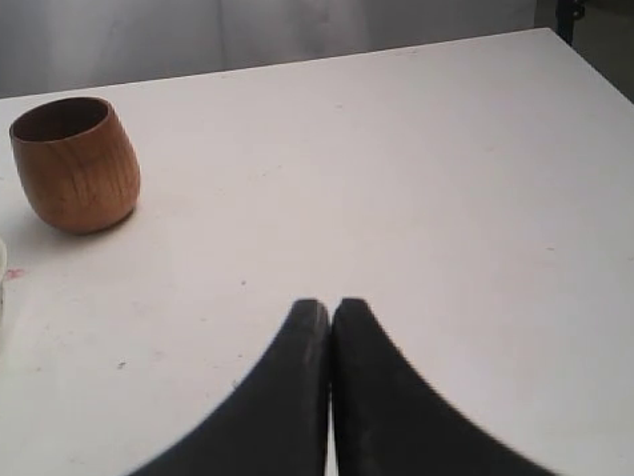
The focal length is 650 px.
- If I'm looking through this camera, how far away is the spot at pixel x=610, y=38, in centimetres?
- About 272.7 centimetres
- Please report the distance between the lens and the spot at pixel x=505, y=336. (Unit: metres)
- About 0.354 metres
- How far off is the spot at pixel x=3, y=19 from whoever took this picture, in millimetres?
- About 801 millimetres
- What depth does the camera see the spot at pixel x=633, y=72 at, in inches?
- About 96.7 inches
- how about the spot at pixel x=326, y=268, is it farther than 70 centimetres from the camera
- No
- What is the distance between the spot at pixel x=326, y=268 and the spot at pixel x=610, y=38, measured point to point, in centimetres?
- About 275.9 centimetres
